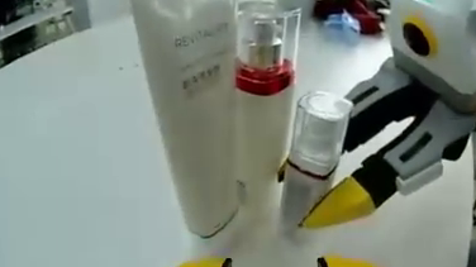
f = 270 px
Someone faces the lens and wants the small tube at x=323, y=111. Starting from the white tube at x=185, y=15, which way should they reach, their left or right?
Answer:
left
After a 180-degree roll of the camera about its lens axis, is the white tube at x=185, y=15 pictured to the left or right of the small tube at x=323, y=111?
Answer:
right
